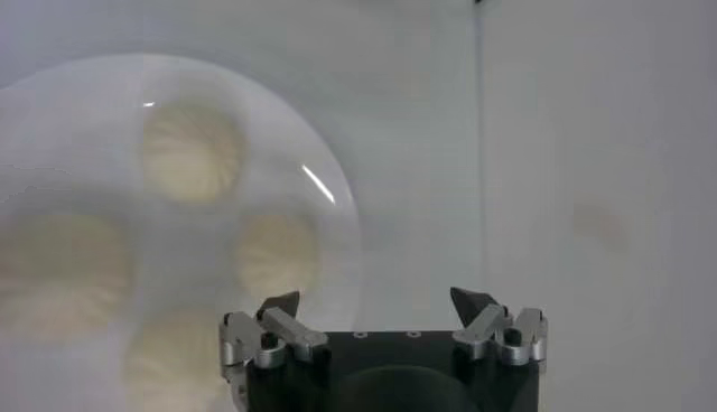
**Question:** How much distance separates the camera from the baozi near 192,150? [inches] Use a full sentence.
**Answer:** From the lens, the baozi near 192,150 is about 12.4 inches away.

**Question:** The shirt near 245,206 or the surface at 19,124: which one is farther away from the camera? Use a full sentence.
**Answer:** I'd need a view that shows the shirt, and this one doesn't.

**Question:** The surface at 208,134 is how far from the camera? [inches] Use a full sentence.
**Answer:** The photo places the surface at 208,134 at a depth of 12.8 inches.

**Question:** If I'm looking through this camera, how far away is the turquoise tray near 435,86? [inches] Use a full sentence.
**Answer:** I can't answer that: there isn't a turquoise tray in the photo.

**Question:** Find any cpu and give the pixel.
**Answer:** I can't see the cpu here.

